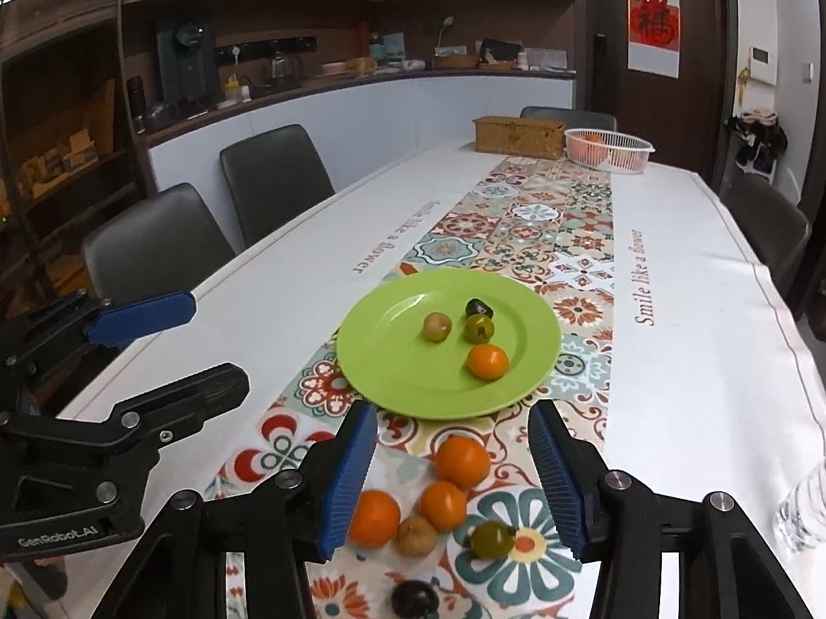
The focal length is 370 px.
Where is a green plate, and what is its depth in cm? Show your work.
Position in the image: (408, 375)
Opposite edges: (337, 344), (560, 344)
Apparent span = 560 - 337 = 223 px
Physical span ≈ 21.6 cm
Distance from the camera = focal length · physical span / apparent span = 370 · 21.6 / 223 = 35.8 cm
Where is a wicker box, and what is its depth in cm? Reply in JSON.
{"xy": [529, 137], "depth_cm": 96.5}
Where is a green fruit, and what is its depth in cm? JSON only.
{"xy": [492, 539], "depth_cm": 19.8}
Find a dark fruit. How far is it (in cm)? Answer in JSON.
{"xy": [411, 599], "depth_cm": 16.7}
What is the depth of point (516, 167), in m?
0.896
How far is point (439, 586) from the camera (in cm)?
19.0
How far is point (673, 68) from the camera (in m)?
1.632
